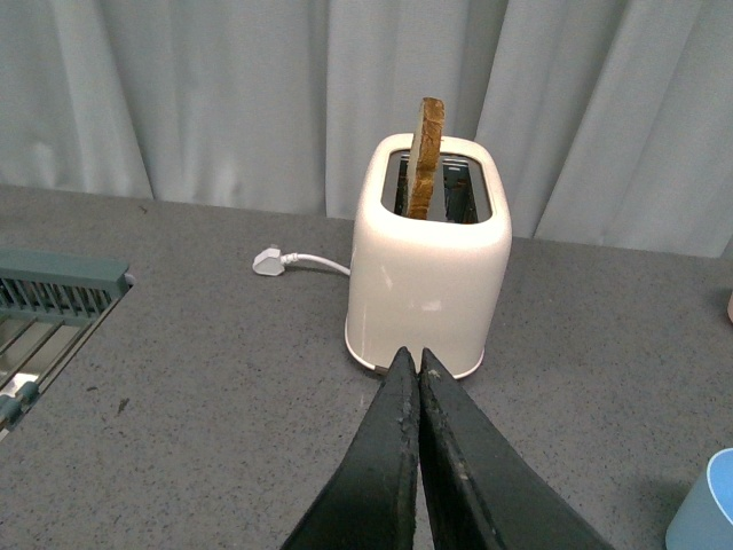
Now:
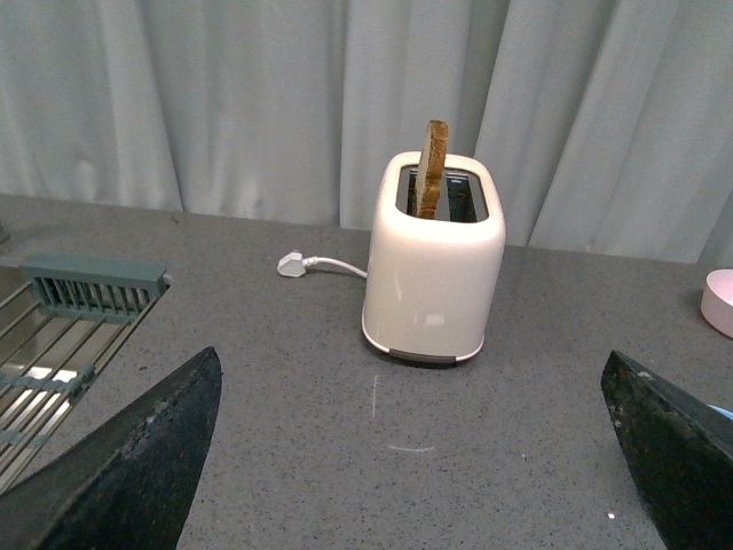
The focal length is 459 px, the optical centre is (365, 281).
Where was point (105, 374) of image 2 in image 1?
[47, 396]
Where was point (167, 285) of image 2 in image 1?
[130, 285]
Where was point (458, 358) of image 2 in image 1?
[454, 375]
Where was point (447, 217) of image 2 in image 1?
[442, 214]
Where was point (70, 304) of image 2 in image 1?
[24, 304]
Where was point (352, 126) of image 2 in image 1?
[337, 103]
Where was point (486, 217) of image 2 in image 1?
[488, 215]
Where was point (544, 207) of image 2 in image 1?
[553, 196]
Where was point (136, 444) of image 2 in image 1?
on the gripper
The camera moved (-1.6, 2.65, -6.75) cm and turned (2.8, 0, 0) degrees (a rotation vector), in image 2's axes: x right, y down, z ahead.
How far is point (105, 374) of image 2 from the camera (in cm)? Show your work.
Same point in image 1: (47, 396)
Lens distortion: small
Without the rotation = (47, 396) rotated by (-2.8, 0, 0) degrees = (43, 420)
Disparity in x = 43 - 105 = -62 px
Pixels from centre = 43 - 365 = -322 px
Depth = (focal length * move right - pixels from centre * move ahead) / disparity = (459 * (-1.6) - (-322) * (-6.75)) / (-62) = (-734.4 - 2173.5) / (-62) = -2907.9 / (-62) = 46.9 cm
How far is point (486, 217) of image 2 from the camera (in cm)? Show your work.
Same point in image 1: (488, 215)
Lens distortion: small
Without the rotation = (488, 215) rotated by (-2.8, 0, 0) degrees = (487, 238)
Disparity in y = 238 - 217 = 21 px
Pixels from centre = 238 - 281 = -43 px
Depth = (focal length * move down - pixels from centre * move ahead) / disparity = (459 * 2.65 - (-43) * (-6.75)) / 21 = (1216.35 - 290.25) / 21 = 926.1 / 21 = 44.1 cm
